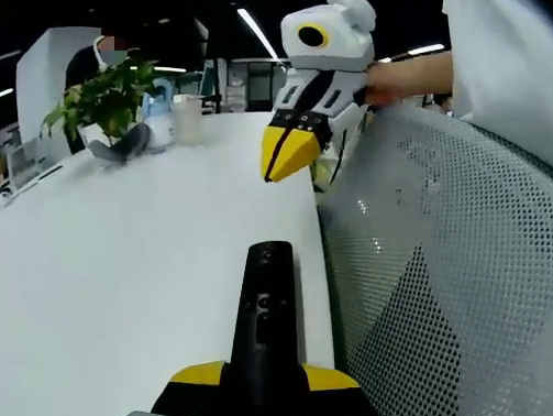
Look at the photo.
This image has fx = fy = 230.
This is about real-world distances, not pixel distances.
As the crow flies, the spot at pixel x=372, y=179 to the spot at pixel x=188, y=208 is 216 millimetres.
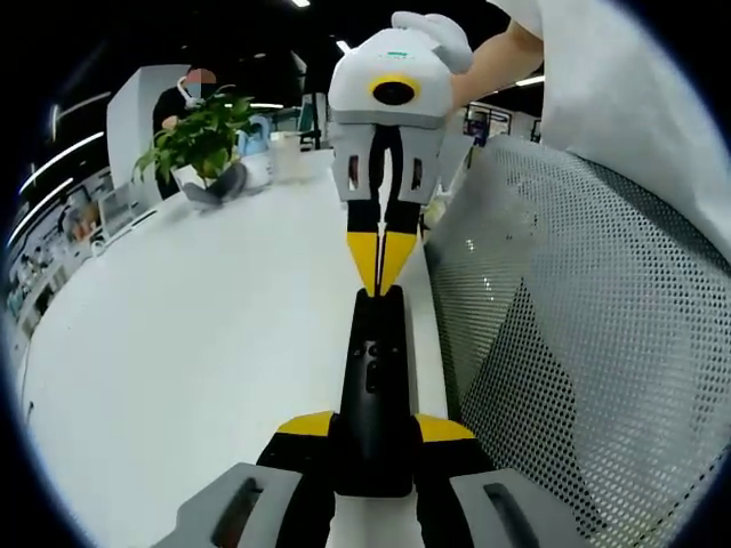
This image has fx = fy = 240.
As the crow flies, the spot at pixel x=424, y=256 to the spot at pixel x=408, y=365 is 138 millimetres.
